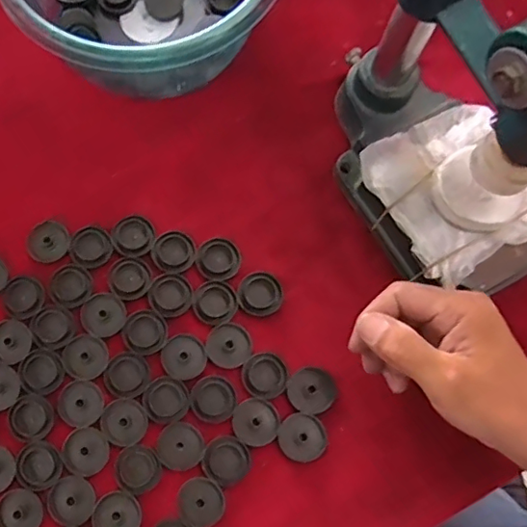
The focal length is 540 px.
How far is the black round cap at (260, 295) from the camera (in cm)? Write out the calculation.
Edges: (237, 295), (283, 295)
True size ≈ 3.4 cm
Size in pixels = 283 - 237 = 46 px
Distance from the camera = focal length · true size / size in pixels = 540 · 3.4 / 46 = 39.9 cm
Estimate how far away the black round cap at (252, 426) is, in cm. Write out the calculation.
Edges: (253, 397), (253, 448)
True size ≈ 3.6 cm
Size in pixels = 448 - 397 = 51 px
Distance from the camera = focal length · true size / size in pixels = 540 · 3.6 / 51 = 38.1 cm
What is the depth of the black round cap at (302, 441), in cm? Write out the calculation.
Edges: (302, 413), (302, 463)
True size ≈ 3.5 cm
Size in pixels = 463 - 413 = 50 px
Distance from the camera = focal length · true size / size in pixels = 540 · 3.5 / 50 = 37.8 cm
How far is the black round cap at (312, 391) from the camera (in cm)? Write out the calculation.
Edges: (285, 391), (338, 391)
True size ≈ 3.7 cm
Size in pixels = 338 - 285 = 53 px
Distance from the camera = focal length · true size / size in pixels = 540 · 3.7 / 53 = 37.7 cm
